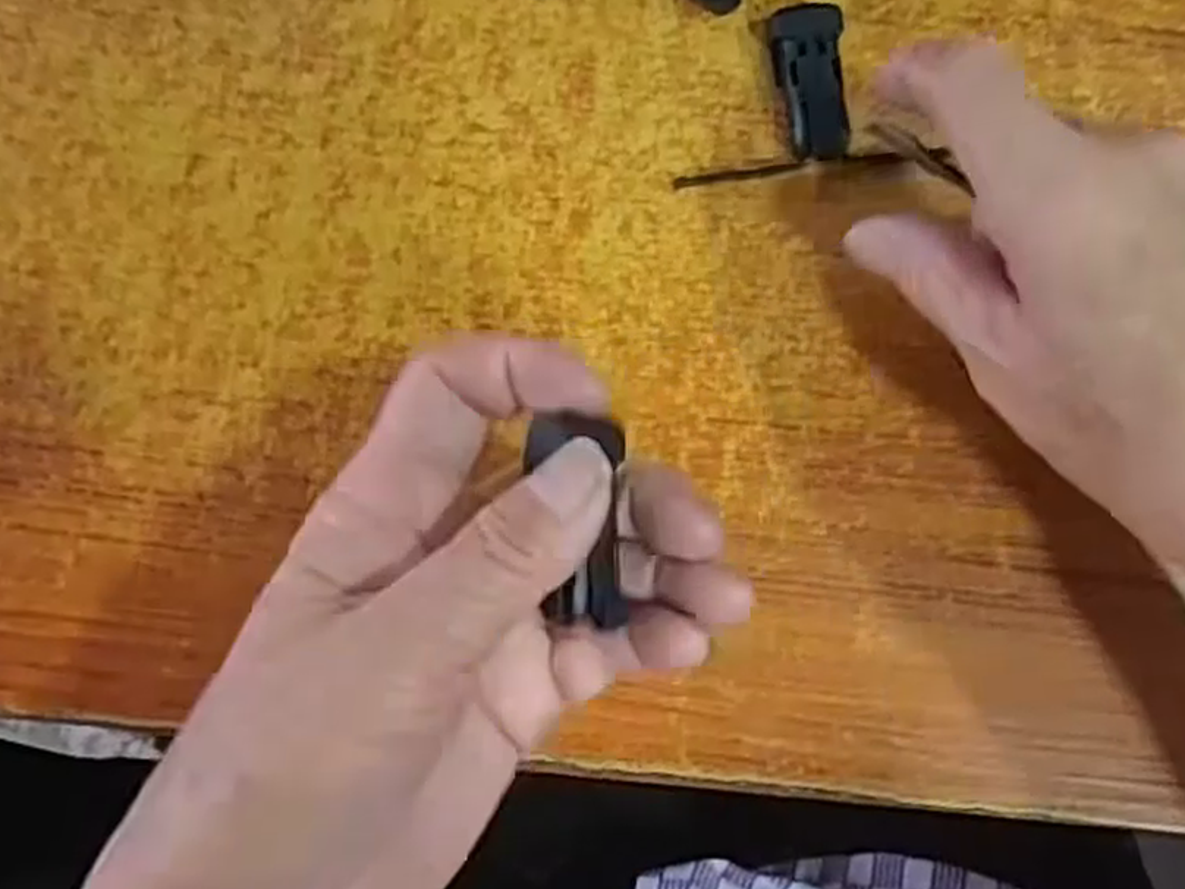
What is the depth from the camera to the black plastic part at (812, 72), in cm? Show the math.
Edges: (802, 3), (812, 160)
Physical size across the view ≈ 4.6 cm
Size in the image = sqrt((812 - 802)^2 + (160 - 3)^2) = 157 px
Focal length ≈ 1030 px
Distance from the camera = focal length * physical size / size in the image = 1030 * 4.6 / 157 = 30.2 cm
